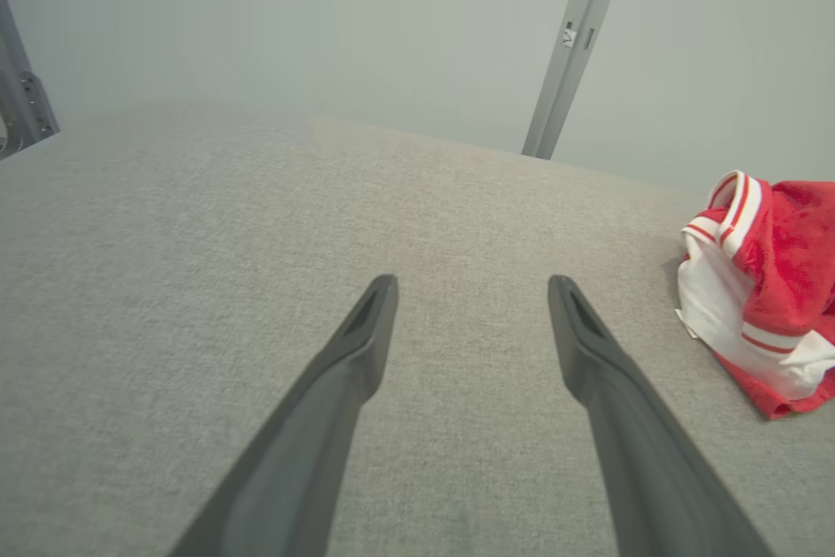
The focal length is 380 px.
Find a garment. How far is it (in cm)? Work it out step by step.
Position in the image: (785, 261)
Opposite edges: (816, 182), (816, 407)
Span in the image = 407 - 182 = 225 px
True span: about 14.5 cm
Distance = focal length * true span / span in the image = 380 * 14.5 / 225 = 24.5 cm
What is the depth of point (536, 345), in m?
0.22
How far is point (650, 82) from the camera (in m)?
0.69
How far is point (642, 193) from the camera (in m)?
0.42
